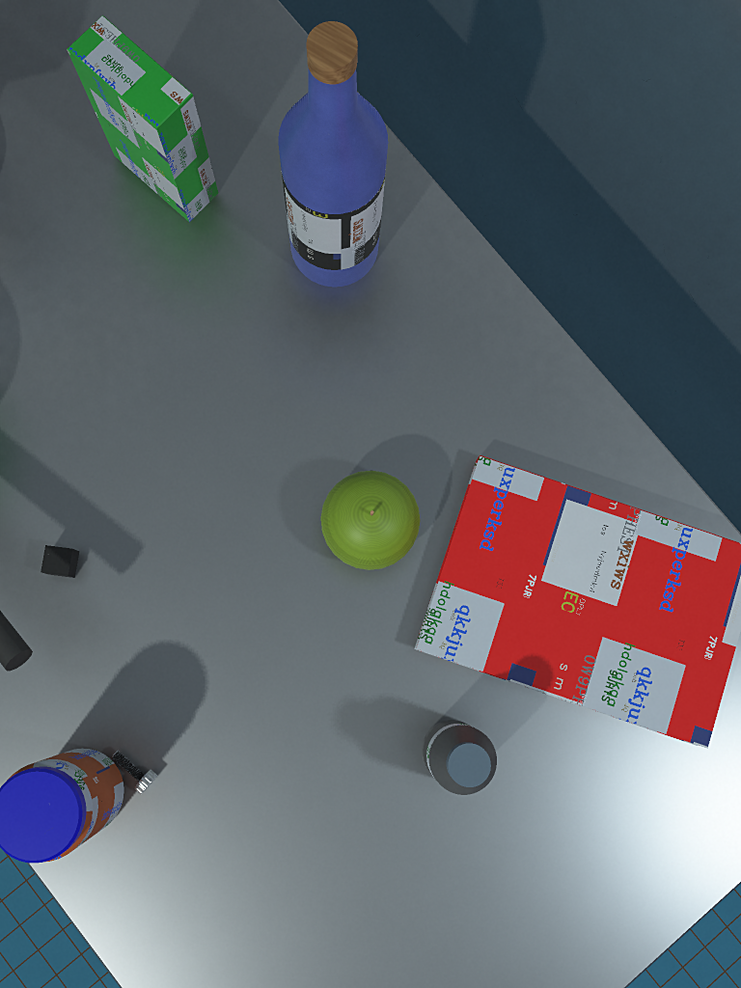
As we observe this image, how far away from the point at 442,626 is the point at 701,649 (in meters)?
0.21

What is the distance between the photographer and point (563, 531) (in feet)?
2.80

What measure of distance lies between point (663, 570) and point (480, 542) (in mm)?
150

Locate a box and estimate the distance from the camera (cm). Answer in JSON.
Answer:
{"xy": [146, 117], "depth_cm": 74.8}

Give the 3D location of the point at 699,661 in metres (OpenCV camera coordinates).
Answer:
(0.262, 0.134, 0.839)

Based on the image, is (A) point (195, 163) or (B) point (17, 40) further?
(B) point (17, 40)

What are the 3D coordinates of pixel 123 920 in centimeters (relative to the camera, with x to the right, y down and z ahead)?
(-19.2, 33.3, 82.0)

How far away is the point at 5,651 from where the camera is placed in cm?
72.7

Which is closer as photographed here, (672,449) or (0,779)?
(0,779)

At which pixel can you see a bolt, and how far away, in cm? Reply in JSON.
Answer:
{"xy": [135, 773], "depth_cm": 82.6}

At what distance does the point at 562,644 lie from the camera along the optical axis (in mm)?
838

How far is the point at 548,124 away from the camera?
111.3cm

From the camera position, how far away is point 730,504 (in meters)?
1.38

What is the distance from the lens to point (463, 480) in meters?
0.88

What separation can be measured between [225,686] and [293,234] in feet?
1.20

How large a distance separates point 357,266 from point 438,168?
0.63 m

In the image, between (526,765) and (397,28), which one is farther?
(397,28)

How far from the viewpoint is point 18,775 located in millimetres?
708

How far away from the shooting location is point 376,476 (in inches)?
32.28
